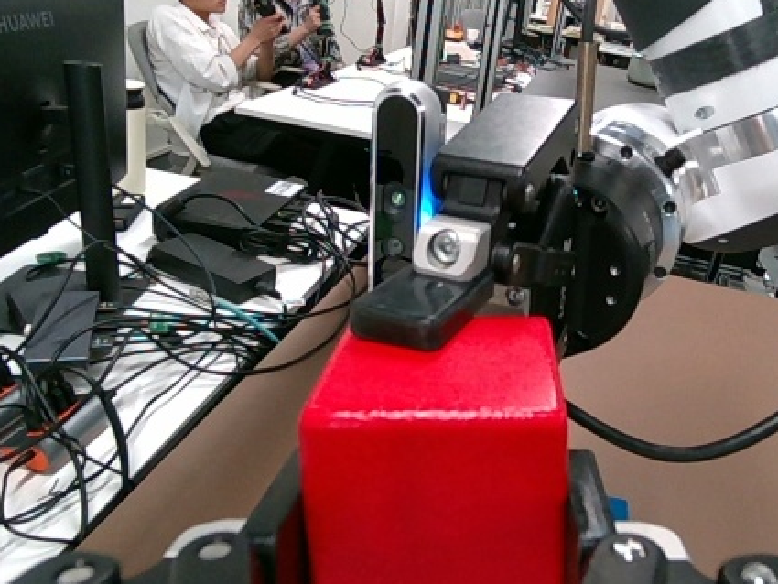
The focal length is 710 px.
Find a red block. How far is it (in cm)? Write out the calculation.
Pixel: (432, 453)
Edge pixels: (302, 476), (566, 476)
Apparent size = 566 - 302 = 264 px
Real size ~ 4.6 cm
Depth = focal length * real size / apparent size = 710 * 4.6 / 264 = 12.4 cm
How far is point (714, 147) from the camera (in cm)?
33.5
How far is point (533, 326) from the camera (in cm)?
16.4
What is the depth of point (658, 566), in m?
0.109
